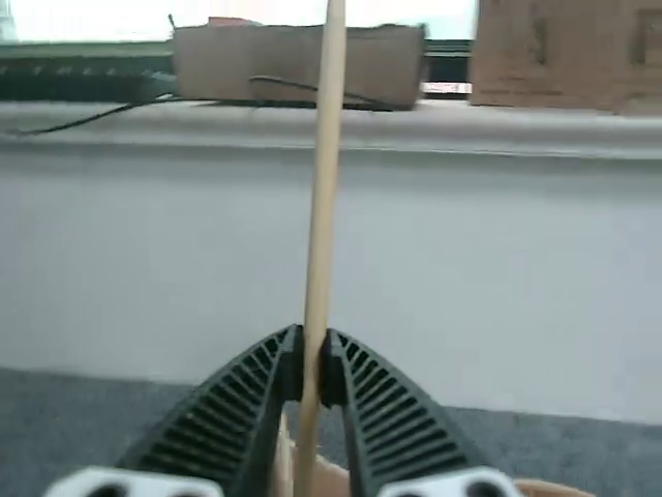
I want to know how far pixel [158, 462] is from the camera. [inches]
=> 3.1 inches
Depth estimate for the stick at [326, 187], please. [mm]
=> 123 millimeters
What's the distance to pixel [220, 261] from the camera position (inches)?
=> 16.1 inches
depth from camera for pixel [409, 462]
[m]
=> 0.081 meters
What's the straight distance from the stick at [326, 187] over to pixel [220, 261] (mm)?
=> 307 millimeters
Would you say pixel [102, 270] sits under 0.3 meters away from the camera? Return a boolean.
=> false
